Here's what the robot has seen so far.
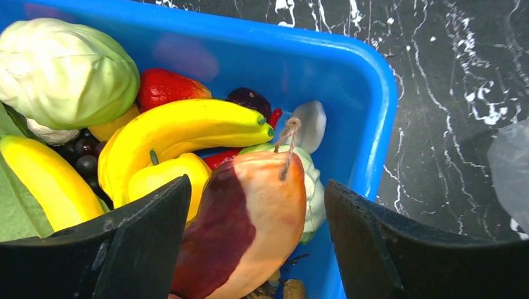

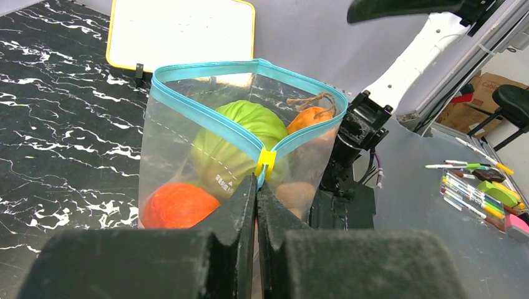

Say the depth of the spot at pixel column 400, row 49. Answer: Somewhere near 66.9 cm.
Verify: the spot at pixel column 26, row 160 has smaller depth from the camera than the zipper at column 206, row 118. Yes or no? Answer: no
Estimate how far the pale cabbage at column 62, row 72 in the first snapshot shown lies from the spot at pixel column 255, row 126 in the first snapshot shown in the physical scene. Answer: It comes to 13.9 cm.
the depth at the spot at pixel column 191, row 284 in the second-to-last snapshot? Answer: It's about 20.8 cm away.
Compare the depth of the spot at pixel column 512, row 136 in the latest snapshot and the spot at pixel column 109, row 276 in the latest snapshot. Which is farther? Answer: That's the spot at pixel column 512, row 136 in the latest snapshot.
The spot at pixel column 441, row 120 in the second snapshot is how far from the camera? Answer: 253.3 cm, roughly.
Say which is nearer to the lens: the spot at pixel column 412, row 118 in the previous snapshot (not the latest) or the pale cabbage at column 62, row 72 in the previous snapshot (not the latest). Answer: The pale cabbage at column 62, row 72 in the previous snapshot (not the latest) sits closer.
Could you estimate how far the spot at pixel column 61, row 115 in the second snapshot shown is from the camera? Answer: Somewhere near 43.9 cm.
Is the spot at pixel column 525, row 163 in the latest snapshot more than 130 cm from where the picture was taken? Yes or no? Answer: yes
